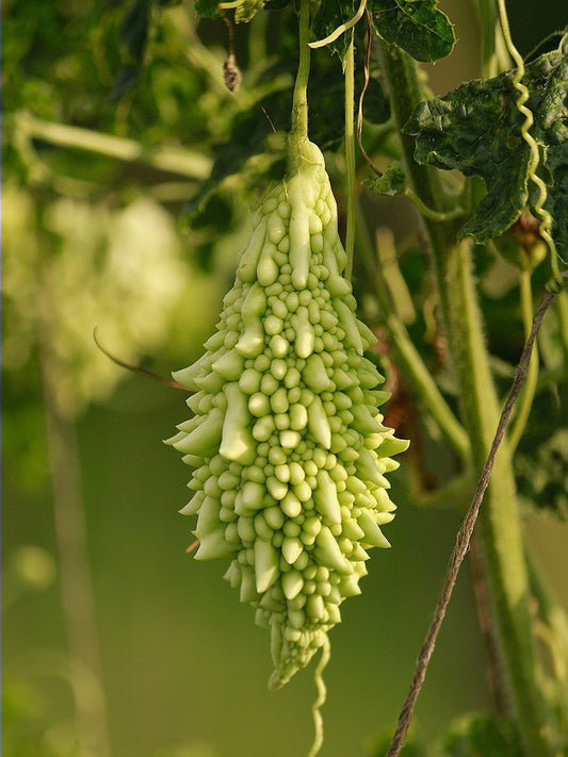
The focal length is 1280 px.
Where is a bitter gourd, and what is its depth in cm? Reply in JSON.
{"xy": [288, 425], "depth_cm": 31.5}
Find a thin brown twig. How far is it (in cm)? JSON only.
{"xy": [361, 96], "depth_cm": 33.4}
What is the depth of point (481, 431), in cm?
38.0
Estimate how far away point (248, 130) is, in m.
0.425
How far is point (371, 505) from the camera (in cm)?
32.4
